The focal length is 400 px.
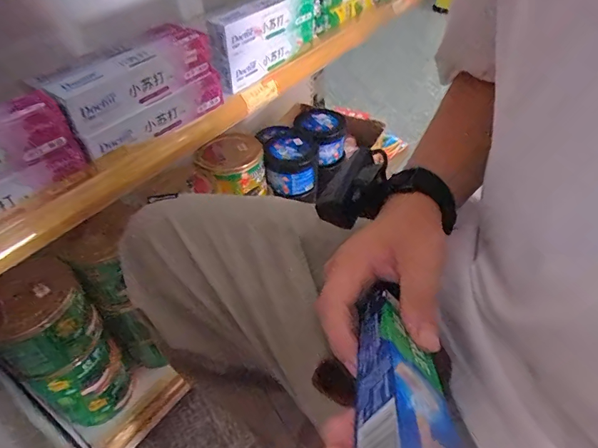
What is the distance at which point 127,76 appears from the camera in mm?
499

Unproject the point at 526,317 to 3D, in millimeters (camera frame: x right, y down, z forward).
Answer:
(143, 59, 250)

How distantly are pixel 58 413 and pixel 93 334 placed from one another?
206mm

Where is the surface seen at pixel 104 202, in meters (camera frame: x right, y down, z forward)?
(-0.259, -0.028, 0.529)

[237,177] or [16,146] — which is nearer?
[16,146]

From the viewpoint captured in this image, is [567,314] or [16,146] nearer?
[567,314]

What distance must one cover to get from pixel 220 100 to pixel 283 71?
18.2 cm

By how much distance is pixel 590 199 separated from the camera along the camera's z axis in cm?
21.2

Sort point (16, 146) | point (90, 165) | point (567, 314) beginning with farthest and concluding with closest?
point (90, 165)
point (16, 146)
point (567, 314)

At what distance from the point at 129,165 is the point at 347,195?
0.356 metres

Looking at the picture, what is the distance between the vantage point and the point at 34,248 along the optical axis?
467mm

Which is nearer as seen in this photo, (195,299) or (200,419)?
(195,299)

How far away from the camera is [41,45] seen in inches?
26.71

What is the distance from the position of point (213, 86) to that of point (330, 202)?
1.283ft

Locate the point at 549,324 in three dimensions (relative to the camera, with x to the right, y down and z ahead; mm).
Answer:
(147, 59, 233)

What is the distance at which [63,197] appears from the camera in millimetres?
485

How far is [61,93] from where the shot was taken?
446 mm

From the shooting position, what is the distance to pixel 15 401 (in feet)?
2.109

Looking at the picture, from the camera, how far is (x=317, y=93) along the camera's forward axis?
163.4cm

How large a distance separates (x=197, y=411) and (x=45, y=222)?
0.569 meters

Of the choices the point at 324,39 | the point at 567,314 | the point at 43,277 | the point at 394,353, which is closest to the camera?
the point at 394,353

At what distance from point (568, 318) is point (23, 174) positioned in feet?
1.689

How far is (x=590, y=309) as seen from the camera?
0.210 meters
